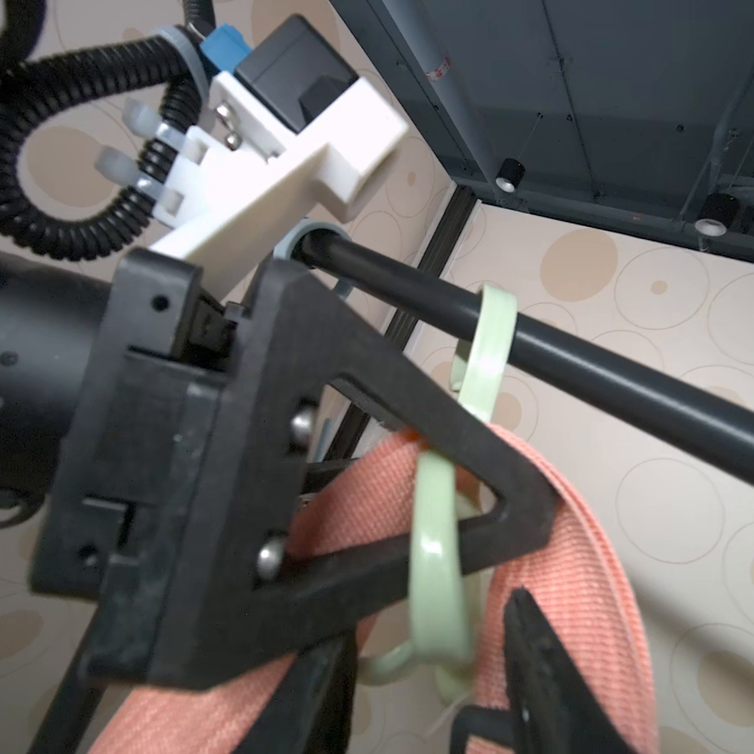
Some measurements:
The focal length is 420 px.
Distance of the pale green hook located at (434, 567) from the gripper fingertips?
18 mm
